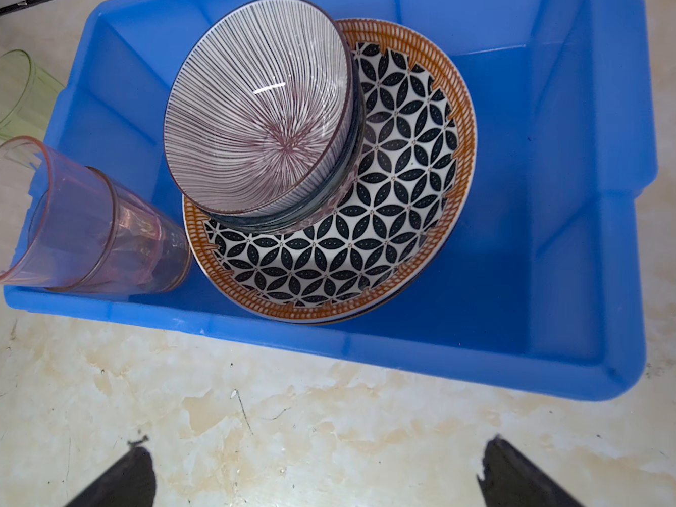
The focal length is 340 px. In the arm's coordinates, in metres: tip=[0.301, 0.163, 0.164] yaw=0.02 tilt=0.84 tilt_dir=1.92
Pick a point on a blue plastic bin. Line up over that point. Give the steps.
Blue plastic bin: at (521, 310)
Going straight down, the gripper lands at: (390, 414)
Error right in the image ≈ 0.088 m
Error up in the image ≈ 0.060 m
Image right, in the arm's axes = (cos(yaw), sin(yaw)) = (cos(0.02), sin(0.02)) = (1.000, 0.020)
Image up, in the arm's axes = (-sin(yaw), cos(yaw)) = (-0.020, 1.000)
Move = error right × image right + error up × image up = 0.088 × (1.000, 0.020) + 0.060 × (-0.020, 1.000) = (0.087, 0.062) m
Goal = tip + move = (0.301, 0.163) + (0.087, 0.062) = (0.388, 0.225) m
Distance to move = √(0.087² + 0.062²) = 0.107 m
Lined up before the move (within 0.02 m)? 0.107 ≥ 0.02, so no
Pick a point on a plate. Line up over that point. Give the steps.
Plate: at (316, 274)
Going straight down, the gripper lands at: (390, 414)
Error right in the image ≈ -0.038 m
Error up in the image ≈ 0.086 m
Image right, in the arm's axes = (cos(yaw), sin(yaw)) = (cos(0.02), sin(0.02)) = (1.000, 0.020)
Image up, in the arm's axes = (-sin(yaw), cos(yaw)) = (-0.020, 1.000)
Move = error right × image right + error up × image up = -0.038 × (1.000, 0.020) + 0.086 × (-0.020, 1.000) = (-0.040, 0.085) m
Goal = tip + move = (0.301, 0.163) + (-0.040, 0.085) = (0.261, 0.248) m
Distance to move = √((-0.040)² + 0.085²) = 0.094 m
Lined up before the move (within 0.02 m)? 0.094 ≥ 0.02, so no
